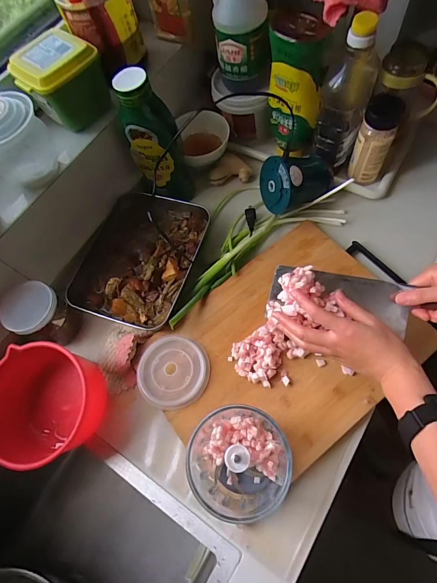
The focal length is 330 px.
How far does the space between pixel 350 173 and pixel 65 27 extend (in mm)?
561

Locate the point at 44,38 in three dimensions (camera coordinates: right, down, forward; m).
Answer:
(-0.267, -0.389, 0.513)

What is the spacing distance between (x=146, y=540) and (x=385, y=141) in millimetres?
894

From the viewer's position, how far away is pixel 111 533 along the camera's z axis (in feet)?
2.314

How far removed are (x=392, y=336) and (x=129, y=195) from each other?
1.727 ft

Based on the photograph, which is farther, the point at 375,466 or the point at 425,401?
the point at 375,466

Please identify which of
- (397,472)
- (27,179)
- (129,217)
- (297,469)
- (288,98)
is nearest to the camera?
(297,469)

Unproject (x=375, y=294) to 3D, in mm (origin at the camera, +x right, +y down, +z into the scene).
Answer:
(211, 3, 449)

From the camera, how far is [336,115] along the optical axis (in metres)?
0.554

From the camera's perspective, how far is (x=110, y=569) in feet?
2.125

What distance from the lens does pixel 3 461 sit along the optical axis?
45.5cm

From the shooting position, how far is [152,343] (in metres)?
0.549

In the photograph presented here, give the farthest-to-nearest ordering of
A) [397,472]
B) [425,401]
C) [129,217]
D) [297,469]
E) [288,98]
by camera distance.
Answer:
1. [397,472]
2. [129,217]
3. [288,98]
4. [297,469]
5. [425,401]

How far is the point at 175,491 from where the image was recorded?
48.0 centimetres

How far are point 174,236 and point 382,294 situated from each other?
368 mm

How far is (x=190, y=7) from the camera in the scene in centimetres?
58.3

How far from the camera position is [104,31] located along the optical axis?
1.718ft

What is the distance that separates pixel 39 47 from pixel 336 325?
1.951ft

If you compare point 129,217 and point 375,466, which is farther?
point 375,466

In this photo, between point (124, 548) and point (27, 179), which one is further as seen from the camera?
point (124, 548)

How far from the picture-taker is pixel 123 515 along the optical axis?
0.735 m

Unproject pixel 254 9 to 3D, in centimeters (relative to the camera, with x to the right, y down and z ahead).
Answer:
(5.9, -46.4, 55.0)

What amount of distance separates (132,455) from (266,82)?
2.225 feet
